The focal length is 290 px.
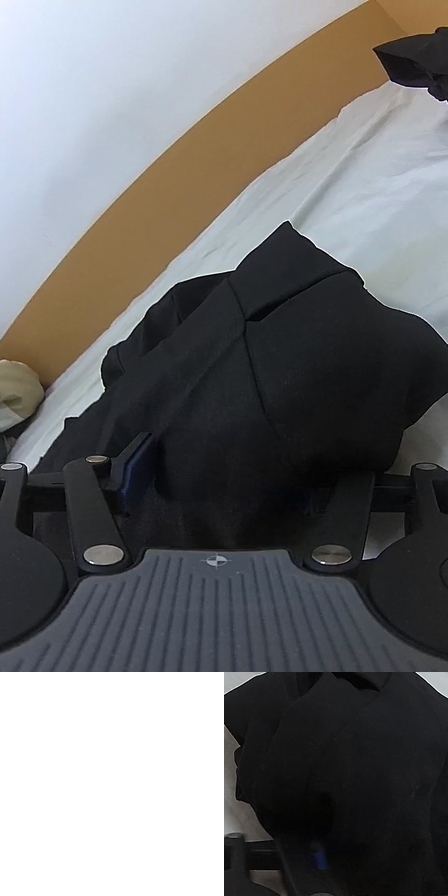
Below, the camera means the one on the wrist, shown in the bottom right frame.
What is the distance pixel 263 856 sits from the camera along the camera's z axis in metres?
0.094

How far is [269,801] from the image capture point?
0.111m

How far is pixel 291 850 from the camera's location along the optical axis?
9.4 cm

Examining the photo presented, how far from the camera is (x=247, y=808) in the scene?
0.157m

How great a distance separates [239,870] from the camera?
82 mm

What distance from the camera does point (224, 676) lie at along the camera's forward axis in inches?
8.59

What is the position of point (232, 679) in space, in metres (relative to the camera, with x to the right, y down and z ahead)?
(-0.089, -0.081, 0.221)

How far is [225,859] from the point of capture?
0.096 metres

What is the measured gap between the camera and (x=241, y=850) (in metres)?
0.092

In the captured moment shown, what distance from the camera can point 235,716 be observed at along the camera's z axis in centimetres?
14.3
